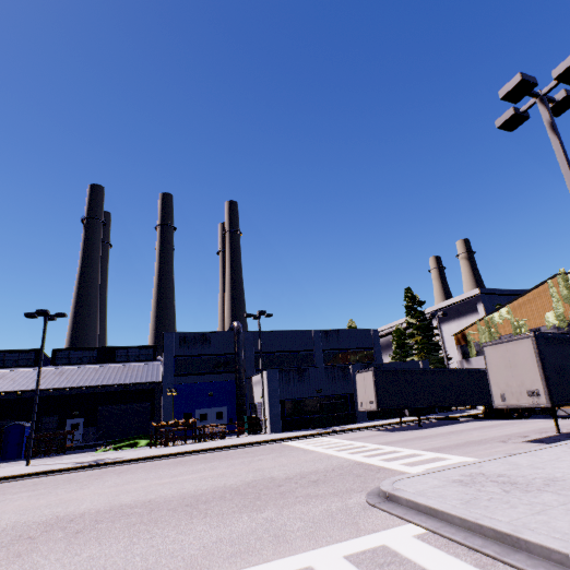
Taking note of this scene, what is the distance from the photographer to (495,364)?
580 inches

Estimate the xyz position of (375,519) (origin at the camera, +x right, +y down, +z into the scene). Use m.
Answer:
(1.92, 5.00, 7.15)

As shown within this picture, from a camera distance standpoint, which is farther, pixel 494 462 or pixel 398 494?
pixel 494 462

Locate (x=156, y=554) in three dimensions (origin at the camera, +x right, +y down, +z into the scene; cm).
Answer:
(-243, 520, 673)

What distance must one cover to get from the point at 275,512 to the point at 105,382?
31009 millimetres

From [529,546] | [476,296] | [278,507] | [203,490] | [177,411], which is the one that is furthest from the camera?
[476,296]

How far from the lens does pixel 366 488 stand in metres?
9.57

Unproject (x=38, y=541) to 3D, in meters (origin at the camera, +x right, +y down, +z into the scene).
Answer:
(-5.71, 6.03, 8.39)

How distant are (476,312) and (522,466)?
48.7 m

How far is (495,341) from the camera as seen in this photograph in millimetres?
14893

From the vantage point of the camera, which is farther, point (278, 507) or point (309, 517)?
point (278, 507)

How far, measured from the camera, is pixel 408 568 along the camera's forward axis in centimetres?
499

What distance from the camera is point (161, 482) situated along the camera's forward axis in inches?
550

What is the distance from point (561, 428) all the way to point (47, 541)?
2082 cm

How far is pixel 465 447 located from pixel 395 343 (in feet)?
159

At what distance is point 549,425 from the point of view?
17.8 meters

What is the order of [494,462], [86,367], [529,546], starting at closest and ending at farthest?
[529,546]
[494,462]
[86,367]

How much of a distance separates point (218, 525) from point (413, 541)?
4389mm

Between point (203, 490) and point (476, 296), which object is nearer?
point (203, 490)

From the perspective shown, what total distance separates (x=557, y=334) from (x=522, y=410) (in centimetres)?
1739

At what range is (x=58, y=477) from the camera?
59.7 ft

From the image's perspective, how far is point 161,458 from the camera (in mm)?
21086

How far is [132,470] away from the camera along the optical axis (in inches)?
710
